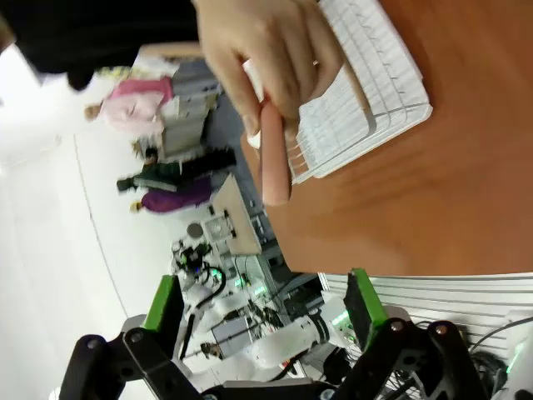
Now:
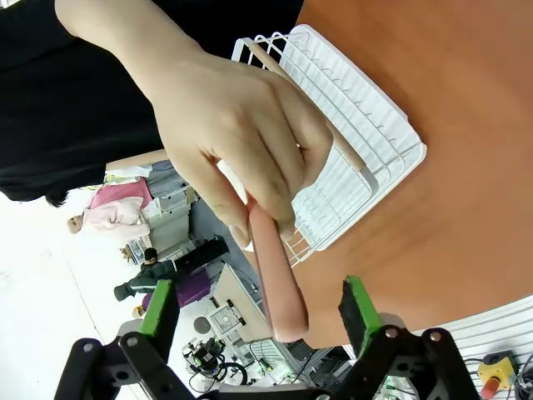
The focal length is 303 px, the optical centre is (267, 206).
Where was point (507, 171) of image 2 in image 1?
[497, 154]
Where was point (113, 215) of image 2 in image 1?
[131, 108]
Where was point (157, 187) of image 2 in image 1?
[180, 88]
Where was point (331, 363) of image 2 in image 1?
[306, 294]
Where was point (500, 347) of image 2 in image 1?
[456, 320]
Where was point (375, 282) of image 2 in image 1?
[359, 220]
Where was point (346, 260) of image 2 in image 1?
[339, 192]
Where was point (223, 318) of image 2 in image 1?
[216, 227]
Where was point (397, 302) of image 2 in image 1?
[375, 243]
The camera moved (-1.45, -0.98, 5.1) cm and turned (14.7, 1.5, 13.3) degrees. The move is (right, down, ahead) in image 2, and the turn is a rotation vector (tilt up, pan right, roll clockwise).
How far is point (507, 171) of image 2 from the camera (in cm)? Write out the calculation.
In image 1: (497, 154)
Lens distortion: too large to triangulate
Depth ≈ 29.5 cm
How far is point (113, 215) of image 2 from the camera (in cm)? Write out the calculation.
In image 1: (131, 108)
Lens distortion: too large to triangulate
Depth ≈ 259.3 cm
